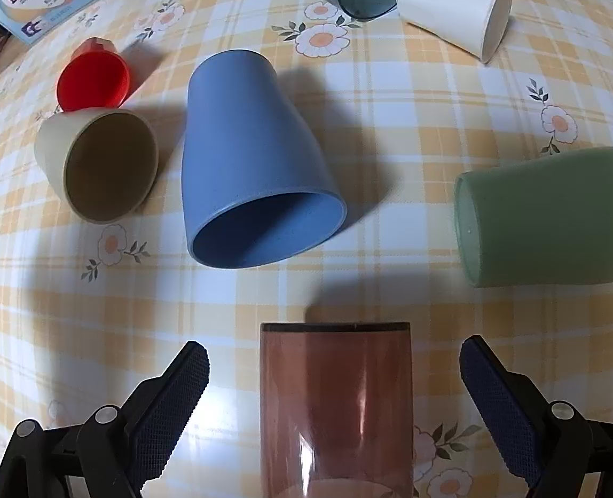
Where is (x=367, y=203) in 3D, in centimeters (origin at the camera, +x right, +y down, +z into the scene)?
(3.3, -2.5, 17.7)

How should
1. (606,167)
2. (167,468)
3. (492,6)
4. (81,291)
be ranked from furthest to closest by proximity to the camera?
(81,291), (167,468), (492,6), (606,167)

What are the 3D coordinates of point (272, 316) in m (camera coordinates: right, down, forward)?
(-0.019, 0.036, 0.176)

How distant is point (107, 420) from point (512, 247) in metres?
0.15

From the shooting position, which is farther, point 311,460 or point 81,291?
point 81,291

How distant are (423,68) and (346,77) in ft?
0.17

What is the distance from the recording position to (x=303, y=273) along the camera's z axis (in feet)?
0.58

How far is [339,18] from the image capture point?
8.16 inches

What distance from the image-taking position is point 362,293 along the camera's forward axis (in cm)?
16.9

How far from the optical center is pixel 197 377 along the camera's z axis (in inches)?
3.97

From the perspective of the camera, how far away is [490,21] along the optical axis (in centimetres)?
13.7

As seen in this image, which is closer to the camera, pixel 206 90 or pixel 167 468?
pixel 206 90

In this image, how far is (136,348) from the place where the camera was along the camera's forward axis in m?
0.19

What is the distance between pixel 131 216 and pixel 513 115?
26.5cm

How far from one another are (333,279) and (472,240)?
0.07 metres

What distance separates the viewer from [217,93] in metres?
0.14

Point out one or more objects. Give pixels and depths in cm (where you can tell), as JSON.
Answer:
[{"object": "clear brown cup", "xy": [337, 430]}, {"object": "white cup", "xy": [454, 11], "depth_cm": 14.6}, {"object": "green cup", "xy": [566, 218], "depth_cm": 10.1}, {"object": "yellow checked tablecloth", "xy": [443, 142], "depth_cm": 17.5}, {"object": "blue cup", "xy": [251, 168], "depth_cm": 11.6}, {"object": "beige cup", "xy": [96, 164], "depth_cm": 19.2}]

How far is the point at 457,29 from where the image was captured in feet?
0.51
